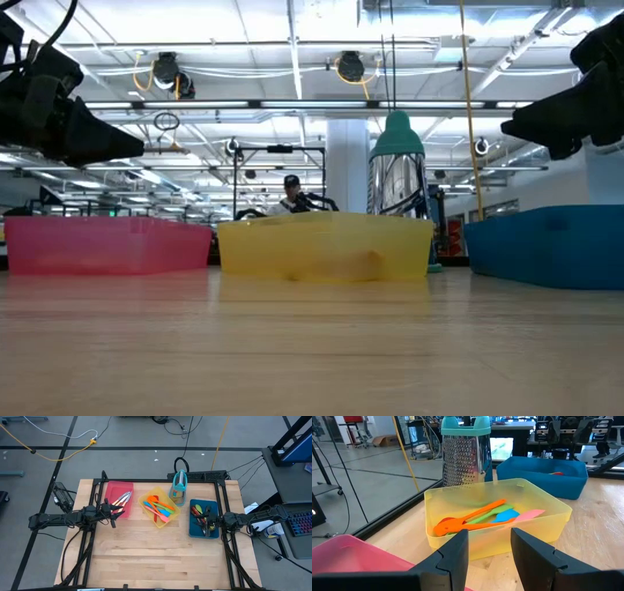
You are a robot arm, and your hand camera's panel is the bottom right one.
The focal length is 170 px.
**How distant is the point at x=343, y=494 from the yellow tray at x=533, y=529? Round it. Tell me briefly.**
I get 3.0m.

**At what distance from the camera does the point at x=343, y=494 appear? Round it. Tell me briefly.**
Its depth is about 2.6m.

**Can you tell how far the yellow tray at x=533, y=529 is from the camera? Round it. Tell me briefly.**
About 0.3m from the camera.

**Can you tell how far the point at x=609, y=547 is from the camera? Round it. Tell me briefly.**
It's 0.3m away.

